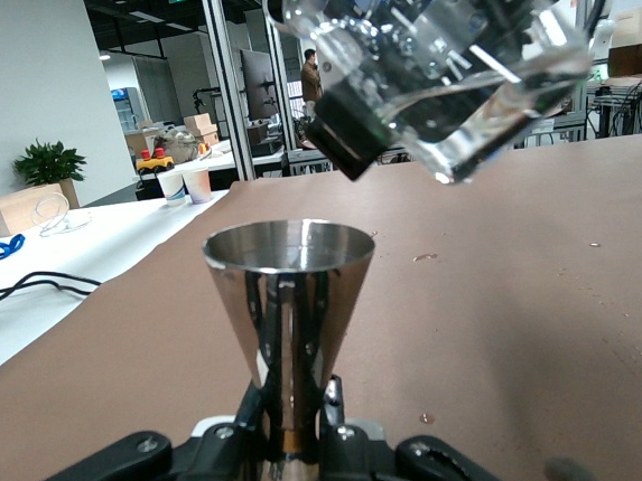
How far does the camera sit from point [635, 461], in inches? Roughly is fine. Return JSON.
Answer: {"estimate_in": 10}
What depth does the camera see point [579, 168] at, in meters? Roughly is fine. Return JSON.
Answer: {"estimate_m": 0.88}
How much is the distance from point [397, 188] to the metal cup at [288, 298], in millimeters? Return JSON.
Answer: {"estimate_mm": 876}
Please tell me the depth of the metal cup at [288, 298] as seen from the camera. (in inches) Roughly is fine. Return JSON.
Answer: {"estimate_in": 4}
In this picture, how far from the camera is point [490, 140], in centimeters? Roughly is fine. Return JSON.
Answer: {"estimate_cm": 18}
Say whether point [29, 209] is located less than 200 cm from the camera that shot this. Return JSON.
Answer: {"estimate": true}
